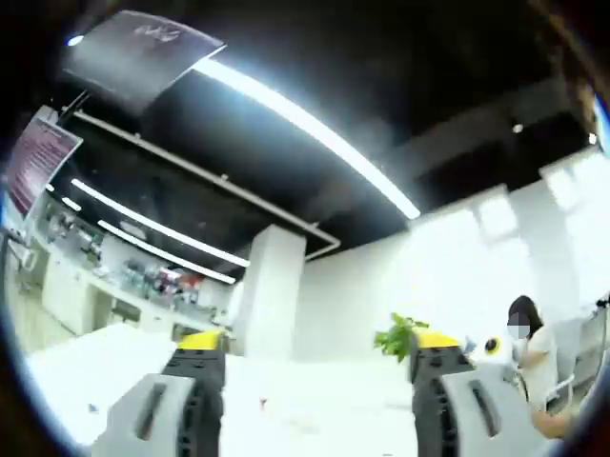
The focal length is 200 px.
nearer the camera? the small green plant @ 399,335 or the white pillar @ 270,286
the small green plant
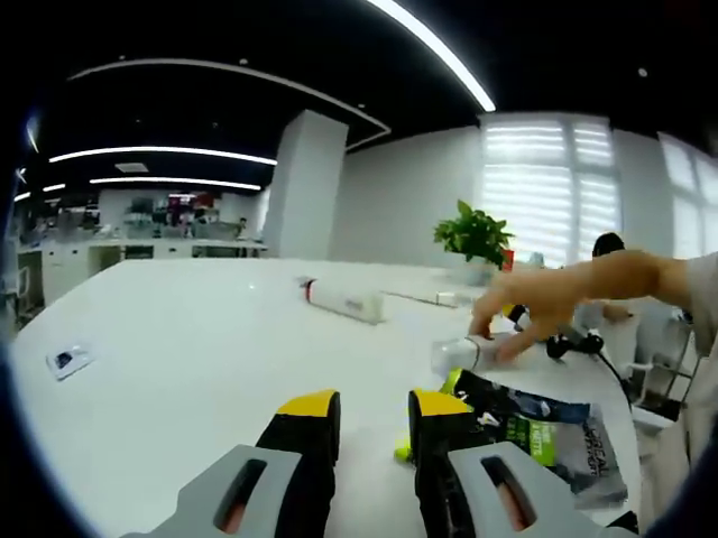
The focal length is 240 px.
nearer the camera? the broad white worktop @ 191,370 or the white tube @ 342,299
the broad white worktop
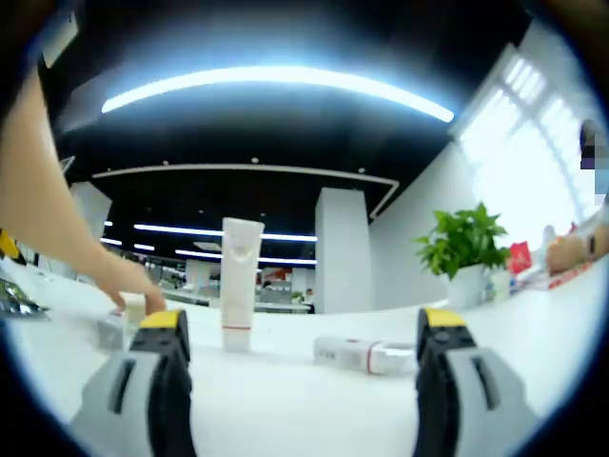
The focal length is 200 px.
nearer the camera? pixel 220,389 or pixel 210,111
pixel 220,389
